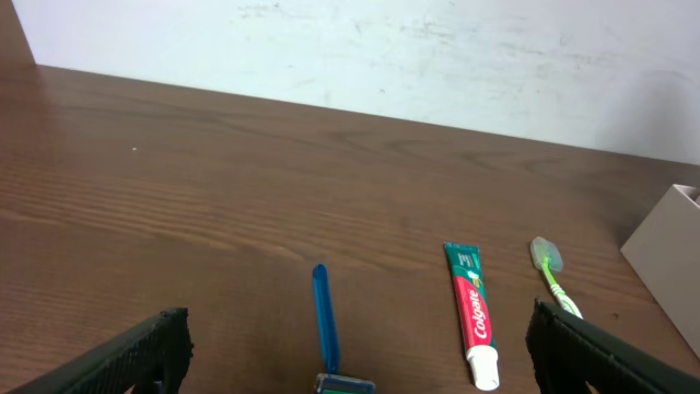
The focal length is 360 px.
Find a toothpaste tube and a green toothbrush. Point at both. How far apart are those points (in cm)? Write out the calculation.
Toothpaste tube: at (463, 253), depth ≈ 34.0 cm
Green toothbrush: at (548, 262), depth ≈ 34.7 cm
Gap across the image ≈ 8.7 cm
Depth gap = 34.7 − 34.0 = 0.7 cm
Straight-line distance = √(gap across the image² + depth gap²) = √(8.7² + 0.7²) = 8.7 cm
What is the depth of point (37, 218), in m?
0.316
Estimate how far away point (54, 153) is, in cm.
39.6
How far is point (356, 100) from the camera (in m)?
0.583
